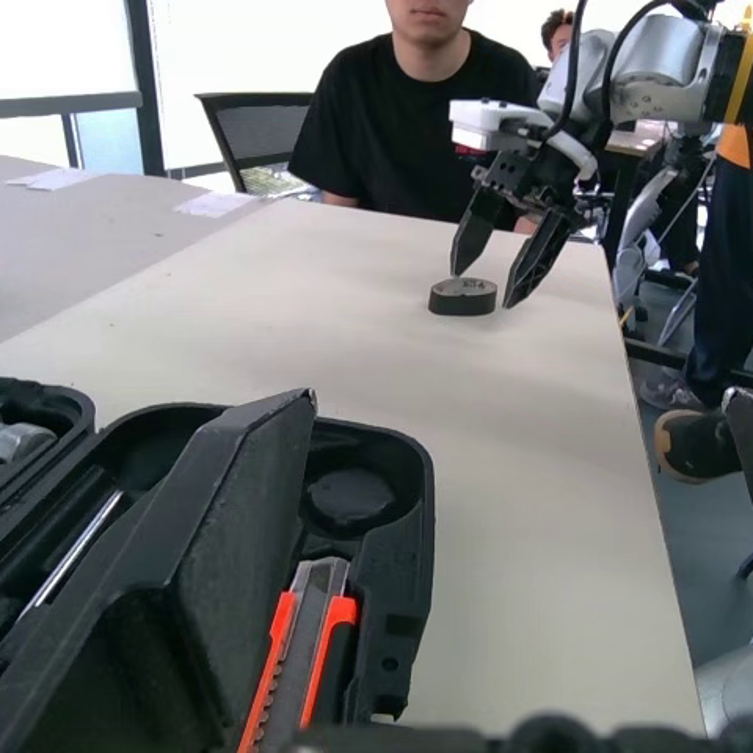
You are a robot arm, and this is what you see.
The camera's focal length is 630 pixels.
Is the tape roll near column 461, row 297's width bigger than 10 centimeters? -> no
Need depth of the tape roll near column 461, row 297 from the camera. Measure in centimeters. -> approximately 48.4 centimeters
